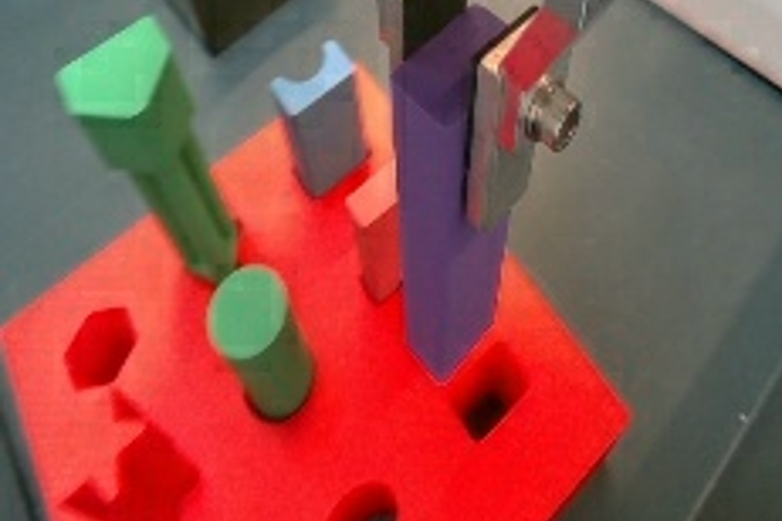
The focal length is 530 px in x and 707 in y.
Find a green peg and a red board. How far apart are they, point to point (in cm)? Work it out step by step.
Green peg: at (252, 323), depth ≈ 21.5 cm
Red board: at (269, 515), depth ≈ 23.4 cm
Offset across the image ≈ 6.6 cm
Depth offset = 23.4 - 21.5 = 1.9 cm
Distance = √(offset across the image² + depth offset²) = √(6.6² + 1.9²) = 6.9 cm
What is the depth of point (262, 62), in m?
0.418
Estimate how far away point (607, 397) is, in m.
0.248
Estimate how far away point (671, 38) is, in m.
0.409
